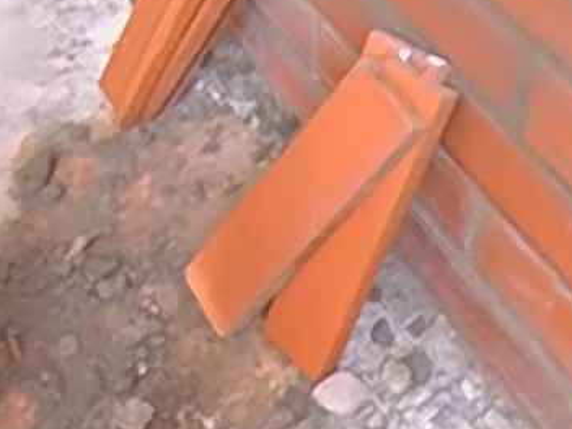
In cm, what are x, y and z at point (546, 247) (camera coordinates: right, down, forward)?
(16.0, 2.0, 68.6)

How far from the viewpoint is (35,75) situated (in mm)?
1044

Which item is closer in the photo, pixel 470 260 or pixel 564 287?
pixel 564 287

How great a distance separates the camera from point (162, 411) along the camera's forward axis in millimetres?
768

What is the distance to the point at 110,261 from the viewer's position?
2.826 ft

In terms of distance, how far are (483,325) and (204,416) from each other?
212mm

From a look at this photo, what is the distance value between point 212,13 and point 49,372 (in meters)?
0.33

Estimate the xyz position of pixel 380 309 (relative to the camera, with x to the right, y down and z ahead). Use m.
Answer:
(0.072, 0.072, 0.850)

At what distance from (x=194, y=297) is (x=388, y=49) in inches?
9.48

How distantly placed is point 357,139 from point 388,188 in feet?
0.12

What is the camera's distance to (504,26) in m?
0.66

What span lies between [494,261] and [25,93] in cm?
48.5

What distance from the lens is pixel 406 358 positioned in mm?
811

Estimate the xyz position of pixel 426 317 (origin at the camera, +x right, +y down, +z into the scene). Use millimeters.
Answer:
(106, 78, 846)

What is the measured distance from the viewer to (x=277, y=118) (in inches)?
39.63

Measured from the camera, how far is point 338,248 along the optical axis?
29.69 inches

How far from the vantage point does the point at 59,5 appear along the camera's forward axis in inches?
44.74

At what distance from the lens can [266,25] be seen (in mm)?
1011

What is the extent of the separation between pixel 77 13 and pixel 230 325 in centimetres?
45.8
